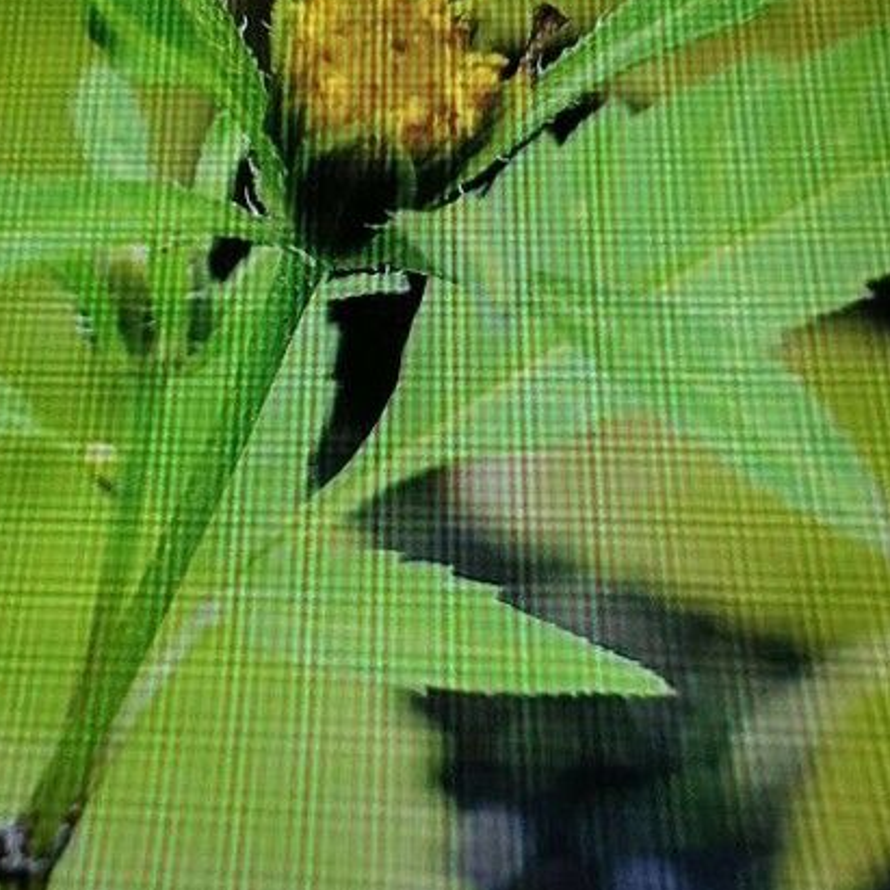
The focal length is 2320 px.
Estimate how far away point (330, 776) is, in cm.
9.6
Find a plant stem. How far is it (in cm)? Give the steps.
Pixel: (176, 546)
Opposite edges: (33, 849), (302, 256)
Span in the image = sqrt((302 - 33)^2 + (849 - 256)^2) = 651 px
Real span: about 2.8 cm
Distance from the camera = focal length * real span / span in the image = 2320 * 2.8 / 651 = 10.0 cm
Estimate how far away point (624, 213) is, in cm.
10.5
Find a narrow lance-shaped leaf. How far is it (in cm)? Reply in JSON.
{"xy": [24, 234], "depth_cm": 10.5}
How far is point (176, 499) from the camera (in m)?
0.101
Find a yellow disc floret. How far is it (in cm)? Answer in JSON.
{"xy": [388, 68], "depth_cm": 10.5}
